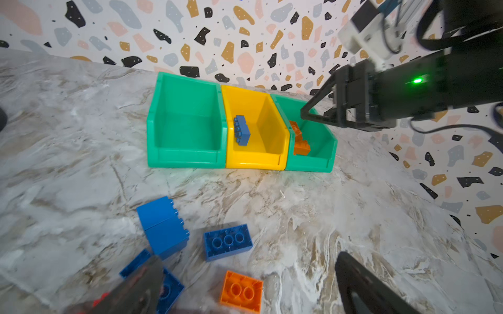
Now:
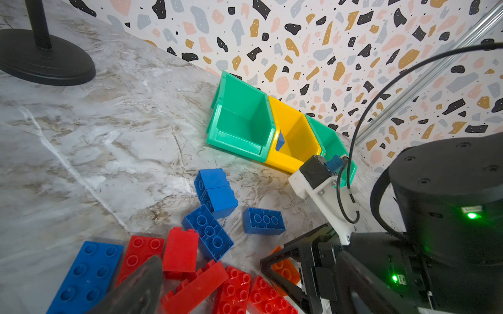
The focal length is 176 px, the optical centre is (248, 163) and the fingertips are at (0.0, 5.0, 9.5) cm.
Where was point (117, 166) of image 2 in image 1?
[38, 230]
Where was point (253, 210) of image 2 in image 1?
[212, 234]
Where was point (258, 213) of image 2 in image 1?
[218, 235]
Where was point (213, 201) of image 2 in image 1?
[152, 244]
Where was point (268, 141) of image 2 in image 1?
[222, 143]
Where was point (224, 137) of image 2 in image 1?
[168, 155]
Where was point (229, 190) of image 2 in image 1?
[176, 220]
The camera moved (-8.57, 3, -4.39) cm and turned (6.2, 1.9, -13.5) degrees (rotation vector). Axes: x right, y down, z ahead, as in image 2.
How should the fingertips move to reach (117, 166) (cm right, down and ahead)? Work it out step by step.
Match in image 1: (38, 230)
Lens distortion: small
Corrected for the turn = (38, 230) rotated by (-6.2, -1.9, 13.5) degrees = (3, 199)
Parallax in x = 3 - 117 = -114 px
Pixels from centre = 3 - 248 = -245 px
Depth = (focal length × move right - pixels from centre × move ahead) / parallax = (176 × (-8.57) - (-245) × (-4.39)) / (-114) = (-1508.32 - 1075.55) / (-114) = -2583.87 / (-114) = 22.7 cm
Right of the camera = (x - centre x) × depth / focal length = (117 - 248) × 22.7 / 176 = -16.9 cm
Down from the camera = (y - centre y) × depth / focal length = (166 - 163) × 22.7 / 176 = 0.4 cm
Offset = (right, down, depth) - fingertips = (-16.9, 0.4, 22.7) - (0.0, 5.0, 9.5) = (-16.9, -4.6, 13.2) cm
Between the fingers? no
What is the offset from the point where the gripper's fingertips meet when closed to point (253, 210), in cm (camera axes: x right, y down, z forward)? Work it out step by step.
Match in image 1: (212, 234)
Lens distortion: small
Corrected for the turn = (212, 234) rotated by (-6.2, -1.9, 13.5) degrees = (185, 246)
Parallax in x = 185 - 253 = -68 px
Pixels from centre = 185 - 248 = -63 px
Depth = (focal length × move right - pixels from centre × move ahead) / parallax = (176 × (-8.57) - (-63) × (-4.39)) / (-68) = (-1508.32 - 276.57) / (-68) = -1784.89 / (-68) = 26.2 cm
Right of the camera ≈ 0.8 cm
Down from the camera ≈ 6.6 cm
Offset = (right, down, depth) - fingertips = (0.8, 6.6, 26.2) - (0.0, 5.0, 9.5) = (0.8, 1.6, 16.7) cm
Between the fingers? no
